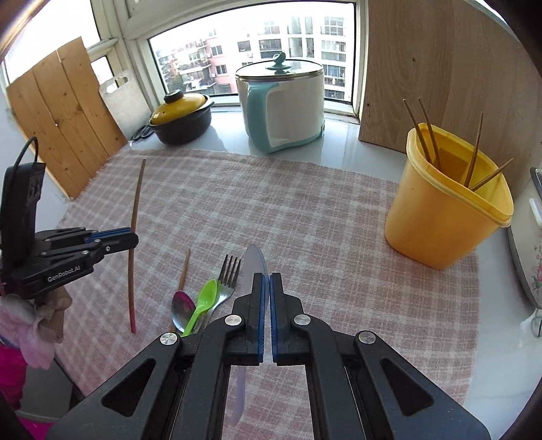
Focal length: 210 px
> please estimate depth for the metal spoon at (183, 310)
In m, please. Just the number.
0.219
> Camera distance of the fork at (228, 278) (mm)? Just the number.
252
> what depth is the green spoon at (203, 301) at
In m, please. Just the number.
0.231
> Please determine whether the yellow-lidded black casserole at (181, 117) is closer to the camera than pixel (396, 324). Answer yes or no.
No.
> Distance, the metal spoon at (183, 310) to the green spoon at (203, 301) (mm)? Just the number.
28
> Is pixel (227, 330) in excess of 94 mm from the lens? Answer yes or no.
No.
